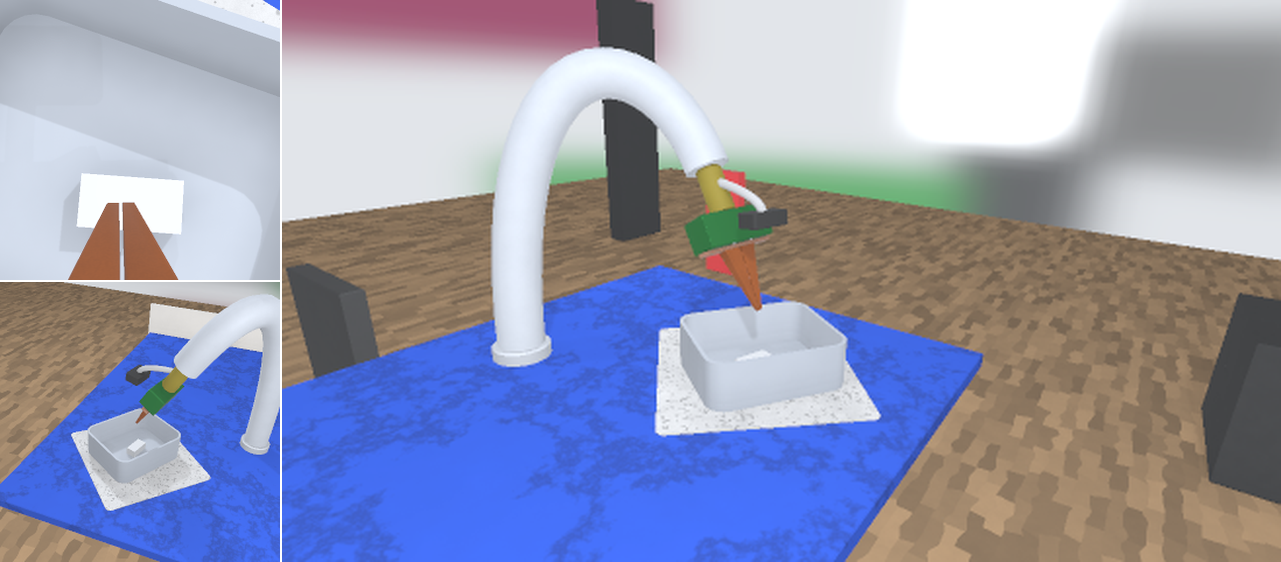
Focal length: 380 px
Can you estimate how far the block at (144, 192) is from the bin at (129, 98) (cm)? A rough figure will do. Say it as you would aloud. Six centimetres
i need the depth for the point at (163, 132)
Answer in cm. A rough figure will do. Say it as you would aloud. Twenty-four centimetres
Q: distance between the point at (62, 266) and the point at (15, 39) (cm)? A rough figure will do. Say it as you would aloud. Fourteen centimetres
